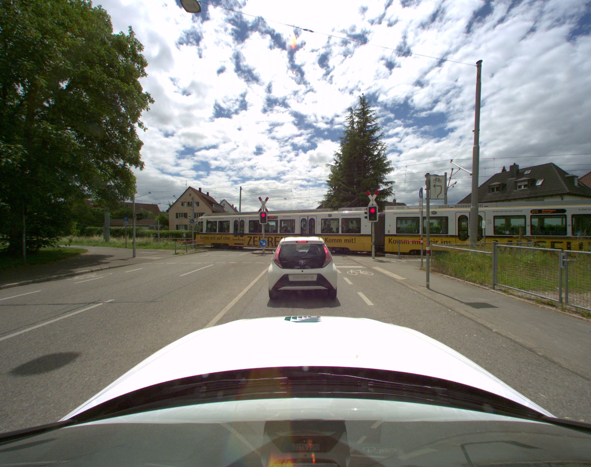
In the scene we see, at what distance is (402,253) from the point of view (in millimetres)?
16106

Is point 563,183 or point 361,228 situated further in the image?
point 563,183

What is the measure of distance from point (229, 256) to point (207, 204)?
4372 centimetres

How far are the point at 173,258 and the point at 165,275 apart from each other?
285 inches

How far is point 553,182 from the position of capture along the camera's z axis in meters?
27.8

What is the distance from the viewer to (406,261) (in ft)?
38.3

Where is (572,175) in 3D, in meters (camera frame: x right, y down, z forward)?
(34.87, -7.22, 28.31)

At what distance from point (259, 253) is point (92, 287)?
10653mm

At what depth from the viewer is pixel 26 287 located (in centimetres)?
694

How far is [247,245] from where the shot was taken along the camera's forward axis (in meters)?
21.2

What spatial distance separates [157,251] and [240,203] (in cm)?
2229

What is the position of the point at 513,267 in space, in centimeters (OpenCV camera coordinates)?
(735, 120, 761)

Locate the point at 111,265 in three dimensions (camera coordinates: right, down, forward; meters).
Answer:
(-9.29, 1.62, 10.91)

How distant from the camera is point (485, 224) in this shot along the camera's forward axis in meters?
12.2

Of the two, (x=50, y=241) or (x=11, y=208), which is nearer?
(x=11, y=208)

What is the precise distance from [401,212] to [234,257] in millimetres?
11948

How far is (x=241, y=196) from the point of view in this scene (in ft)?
133

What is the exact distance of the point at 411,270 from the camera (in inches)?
348

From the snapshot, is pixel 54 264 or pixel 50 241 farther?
pixel 50 241

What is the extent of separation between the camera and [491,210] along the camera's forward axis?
13.8 metres

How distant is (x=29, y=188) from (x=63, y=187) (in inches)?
37.6

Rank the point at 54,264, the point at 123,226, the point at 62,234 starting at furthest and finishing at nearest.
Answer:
the point at 123,226, the point at 62,234, the point at 54,264

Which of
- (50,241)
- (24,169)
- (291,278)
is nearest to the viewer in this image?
(291,278)
